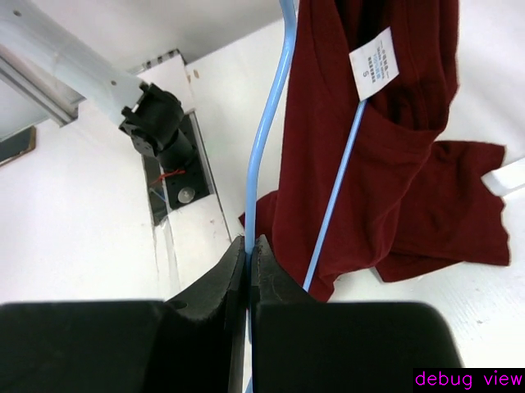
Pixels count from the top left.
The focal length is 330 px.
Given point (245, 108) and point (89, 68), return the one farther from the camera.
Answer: Point (245, 108) is the farther one.
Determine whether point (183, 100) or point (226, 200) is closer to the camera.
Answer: Should be point (226, 200).
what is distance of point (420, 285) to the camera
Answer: I'd say 381 millimetres.
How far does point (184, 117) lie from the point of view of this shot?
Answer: Depth: 645 millimetres.
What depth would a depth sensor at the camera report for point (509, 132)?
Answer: Close to 433 millimetres.
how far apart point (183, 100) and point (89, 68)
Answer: 261 millimetres
